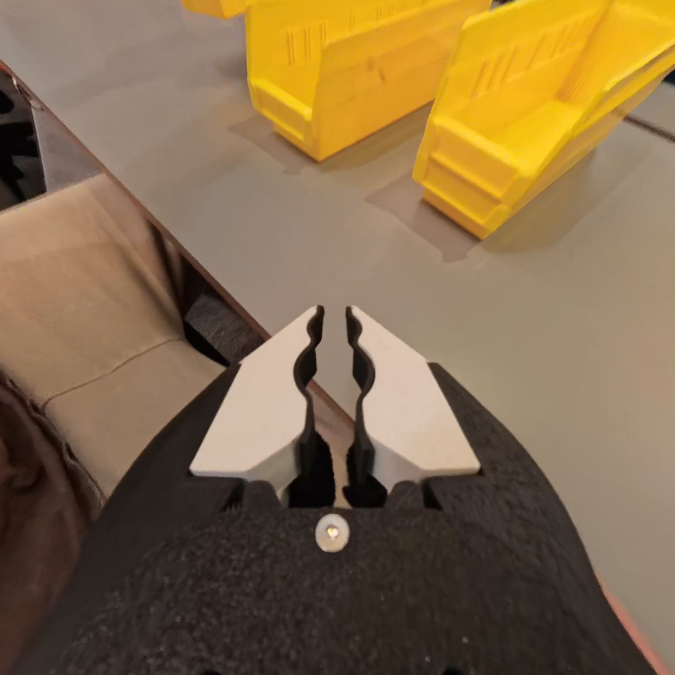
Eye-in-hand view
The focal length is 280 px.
Is the spot at (69, 167) less than 40 cm away from where the picture was taken?

No

Need the closer of the spot at (269, 361) and the spot at (343, 227) to the camera.

The spot at (269, 361)

For this image, determine the depth of the spot at (602, 71). Measure in centimetres.

Around 31.9 cm

Report the depth value at the spot at (661, 307). Measure in centimetres.

Around 25.6 cm

Camera-to-spot at (460, 48) range? Measure in centimetres.

Around 20.1 cm

